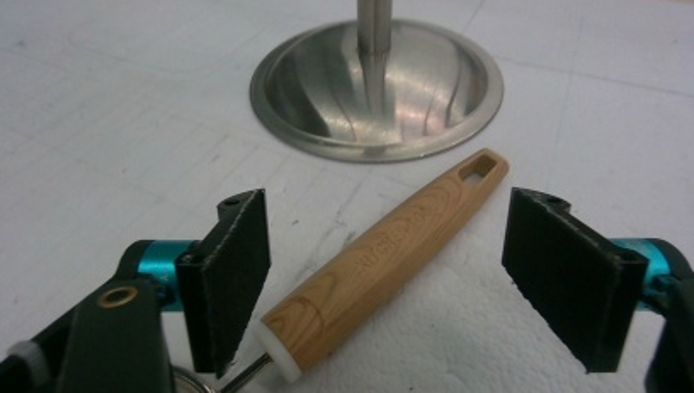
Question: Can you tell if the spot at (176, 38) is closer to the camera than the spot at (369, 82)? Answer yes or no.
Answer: no

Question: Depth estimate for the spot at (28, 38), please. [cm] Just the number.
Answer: 27.5

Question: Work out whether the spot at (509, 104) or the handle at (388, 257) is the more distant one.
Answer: spot at (509, 104)

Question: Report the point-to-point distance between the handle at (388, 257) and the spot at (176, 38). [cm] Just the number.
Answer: 23.0

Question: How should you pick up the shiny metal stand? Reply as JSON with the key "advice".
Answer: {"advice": "Grip it by the upright post and lift it straight up, keeping it level."}

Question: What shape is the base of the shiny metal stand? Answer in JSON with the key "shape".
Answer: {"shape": "round"}

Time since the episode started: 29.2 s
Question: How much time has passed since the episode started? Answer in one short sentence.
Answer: 29.2 s have passed since the episode started.

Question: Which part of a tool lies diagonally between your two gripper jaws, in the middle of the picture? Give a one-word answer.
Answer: Handle

